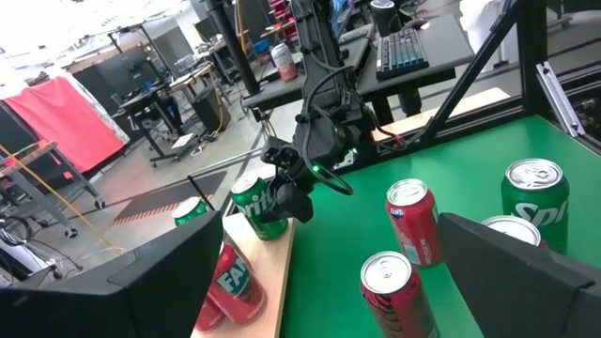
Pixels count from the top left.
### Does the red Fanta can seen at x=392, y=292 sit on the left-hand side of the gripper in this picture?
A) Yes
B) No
B) No

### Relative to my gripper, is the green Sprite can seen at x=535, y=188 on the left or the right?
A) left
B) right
B) right

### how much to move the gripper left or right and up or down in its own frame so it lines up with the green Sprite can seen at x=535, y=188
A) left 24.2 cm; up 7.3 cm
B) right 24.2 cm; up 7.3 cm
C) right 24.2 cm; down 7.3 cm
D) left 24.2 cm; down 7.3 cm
C) right 24.2 cm; down 7.3 cm

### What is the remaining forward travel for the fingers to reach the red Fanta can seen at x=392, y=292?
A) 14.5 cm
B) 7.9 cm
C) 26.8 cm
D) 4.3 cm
A) 14.5 cm

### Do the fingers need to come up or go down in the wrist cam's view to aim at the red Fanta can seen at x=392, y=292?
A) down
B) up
A) down

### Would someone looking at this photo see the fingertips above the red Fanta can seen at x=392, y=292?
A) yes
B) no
A) yes

